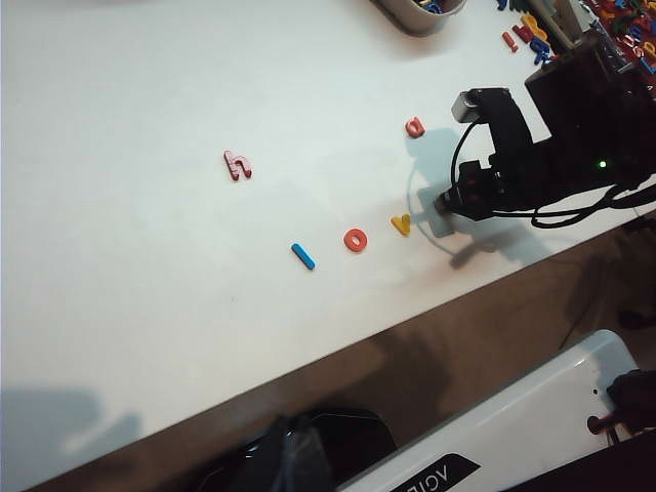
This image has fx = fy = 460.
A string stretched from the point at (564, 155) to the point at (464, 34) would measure 349 mm.
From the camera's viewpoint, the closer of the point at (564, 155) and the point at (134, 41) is the point at (564, 155).
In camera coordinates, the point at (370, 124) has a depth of 554 mm.
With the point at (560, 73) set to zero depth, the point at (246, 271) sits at 96 mm.
